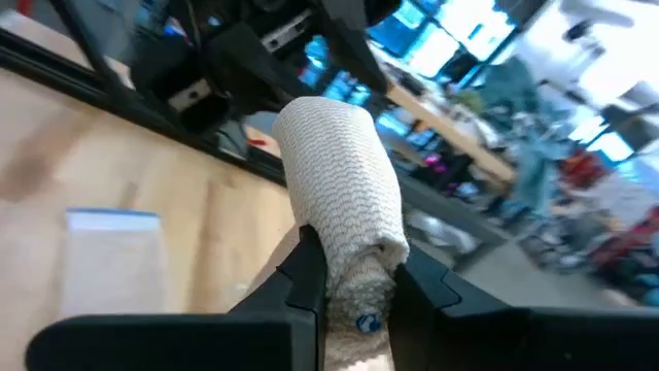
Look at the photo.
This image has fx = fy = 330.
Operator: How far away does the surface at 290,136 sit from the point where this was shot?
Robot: 12.3cm.
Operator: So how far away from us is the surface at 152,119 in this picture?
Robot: 57.6cm.
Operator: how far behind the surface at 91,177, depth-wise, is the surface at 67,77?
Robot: 8.7cm.
